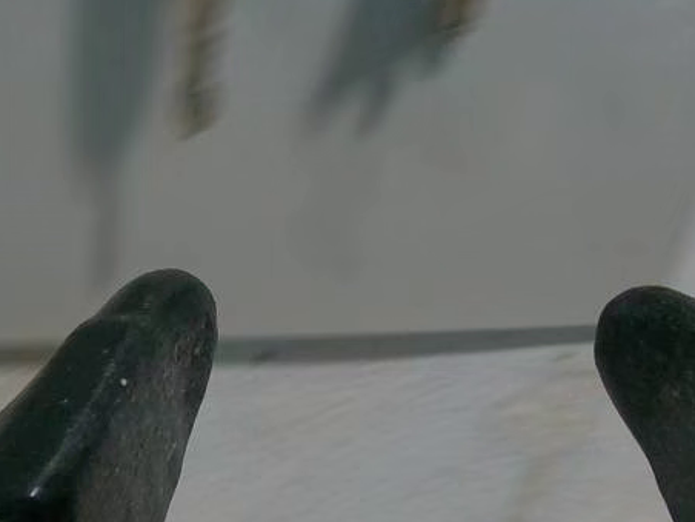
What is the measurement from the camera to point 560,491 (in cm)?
27.1

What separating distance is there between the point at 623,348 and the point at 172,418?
0.216ft

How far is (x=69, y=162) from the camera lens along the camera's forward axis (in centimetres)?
14.3

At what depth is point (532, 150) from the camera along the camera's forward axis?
0.179 metres

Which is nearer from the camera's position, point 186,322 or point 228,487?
point 186,322

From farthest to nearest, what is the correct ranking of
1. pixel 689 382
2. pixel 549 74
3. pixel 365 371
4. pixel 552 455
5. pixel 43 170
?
pixel 552 455 > pixel 365 371 > pixel 549 74 > pixel 43 170 > pixel 689 382

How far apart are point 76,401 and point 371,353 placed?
14.2cm

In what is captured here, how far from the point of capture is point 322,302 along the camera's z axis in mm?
183

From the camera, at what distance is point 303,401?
7.93 inches

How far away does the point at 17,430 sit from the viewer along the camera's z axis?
2.42 inches

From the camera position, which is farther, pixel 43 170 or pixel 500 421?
pixel 500 421

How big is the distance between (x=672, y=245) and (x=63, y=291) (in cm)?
19.8

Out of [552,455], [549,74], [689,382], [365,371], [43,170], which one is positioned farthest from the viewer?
[552,455]

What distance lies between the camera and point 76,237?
152 mm

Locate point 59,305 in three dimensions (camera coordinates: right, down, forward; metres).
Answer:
(-0.072, 0.011, 0.159)

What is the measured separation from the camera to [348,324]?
191 mm

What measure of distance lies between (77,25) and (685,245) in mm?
206

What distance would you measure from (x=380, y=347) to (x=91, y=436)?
0.144 meters

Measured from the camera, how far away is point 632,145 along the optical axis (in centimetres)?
19.2

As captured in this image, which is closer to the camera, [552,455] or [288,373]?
[288,373]

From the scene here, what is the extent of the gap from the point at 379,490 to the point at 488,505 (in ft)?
0.183

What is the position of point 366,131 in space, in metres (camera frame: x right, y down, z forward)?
(0.005, -0.033, 0.162)

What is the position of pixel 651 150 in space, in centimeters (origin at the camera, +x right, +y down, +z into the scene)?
(9.6, -3.5, 19.5)
